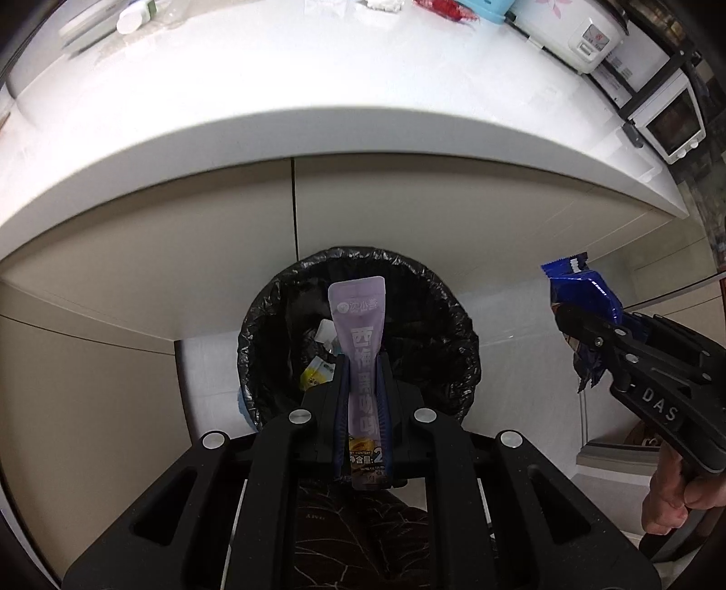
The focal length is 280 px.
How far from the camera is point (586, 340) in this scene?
116 millimetres

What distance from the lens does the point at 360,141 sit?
147 millimetres

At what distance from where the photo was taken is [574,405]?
103.6 cm

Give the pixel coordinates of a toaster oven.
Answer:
(671, 123)

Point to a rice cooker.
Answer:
(576, 36)

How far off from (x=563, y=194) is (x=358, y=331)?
1.131 feet

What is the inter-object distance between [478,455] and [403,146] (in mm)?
168

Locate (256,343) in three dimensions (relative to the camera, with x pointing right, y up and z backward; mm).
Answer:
(-112, -48, -281)

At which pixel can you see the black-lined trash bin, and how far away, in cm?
[447, 308], 33.5 cm

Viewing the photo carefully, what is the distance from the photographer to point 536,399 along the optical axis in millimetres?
1008

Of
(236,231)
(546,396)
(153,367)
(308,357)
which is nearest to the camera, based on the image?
(236,231)

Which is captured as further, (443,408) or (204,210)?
(443,408)

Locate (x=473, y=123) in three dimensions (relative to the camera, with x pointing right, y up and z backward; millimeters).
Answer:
(71, 110, -140)

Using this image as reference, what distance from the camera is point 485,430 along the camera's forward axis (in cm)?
93.5

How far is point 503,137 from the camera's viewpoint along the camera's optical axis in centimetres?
15.3

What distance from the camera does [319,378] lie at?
0.497 m

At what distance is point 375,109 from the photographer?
0.124m

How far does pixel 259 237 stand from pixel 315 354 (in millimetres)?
289

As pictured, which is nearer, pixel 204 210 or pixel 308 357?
pixel 204 210

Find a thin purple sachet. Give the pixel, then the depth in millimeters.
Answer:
[359, 327], 129 millimeters

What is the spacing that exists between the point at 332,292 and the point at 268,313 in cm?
18.1
